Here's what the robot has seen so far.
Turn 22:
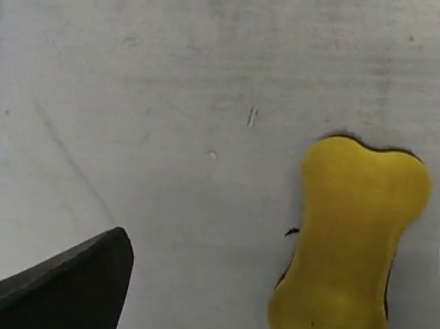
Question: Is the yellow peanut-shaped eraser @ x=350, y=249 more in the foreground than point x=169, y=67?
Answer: yes

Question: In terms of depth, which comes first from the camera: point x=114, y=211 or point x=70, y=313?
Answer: point x=70, y=313

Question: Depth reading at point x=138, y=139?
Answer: ~20.1 centimetres

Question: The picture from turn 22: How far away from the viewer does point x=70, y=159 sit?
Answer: ~21.2 centimetres

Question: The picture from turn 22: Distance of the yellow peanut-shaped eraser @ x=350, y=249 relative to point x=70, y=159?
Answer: ~10.9 centimetres

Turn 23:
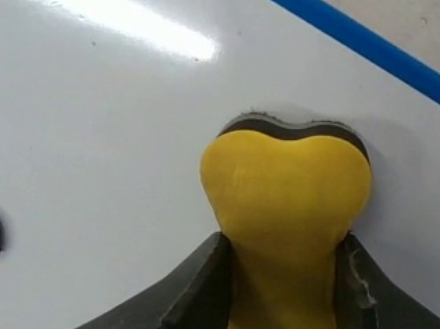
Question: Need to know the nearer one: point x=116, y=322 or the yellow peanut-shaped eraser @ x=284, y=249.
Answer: point x=116, y=322

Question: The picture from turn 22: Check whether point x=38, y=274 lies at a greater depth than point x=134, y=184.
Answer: no

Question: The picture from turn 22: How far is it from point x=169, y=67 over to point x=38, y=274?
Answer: ~9.5 centimetres

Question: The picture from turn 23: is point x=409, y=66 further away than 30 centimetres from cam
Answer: no

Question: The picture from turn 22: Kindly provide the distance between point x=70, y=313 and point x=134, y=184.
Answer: ~8.6 centimetres

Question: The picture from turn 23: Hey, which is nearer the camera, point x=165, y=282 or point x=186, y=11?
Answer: point x=165, y=282

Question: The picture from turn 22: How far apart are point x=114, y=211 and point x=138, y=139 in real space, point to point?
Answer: ~3.0 centimetres

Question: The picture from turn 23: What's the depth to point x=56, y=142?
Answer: ~15.9 centimetres

